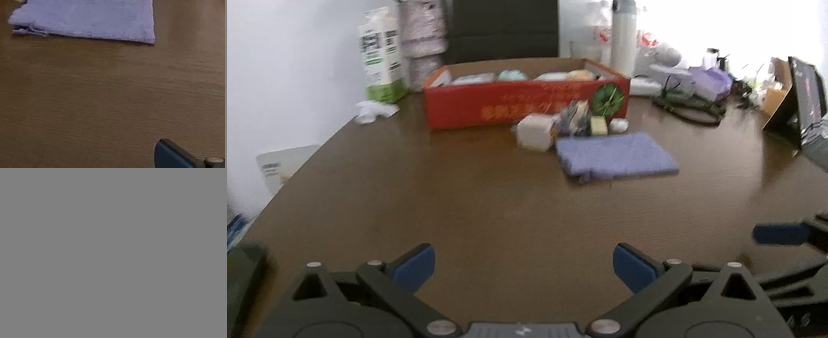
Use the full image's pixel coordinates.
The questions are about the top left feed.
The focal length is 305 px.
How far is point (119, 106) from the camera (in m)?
0.214
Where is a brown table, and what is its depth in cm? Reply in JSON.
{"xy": [150, 87], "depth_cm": 23.0}
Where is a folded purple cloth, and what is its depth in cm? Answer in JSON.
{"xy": [89, 19], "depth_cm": 30.8}
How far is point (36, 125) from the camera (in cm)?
20.2
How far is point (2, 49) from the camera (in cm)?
27.9
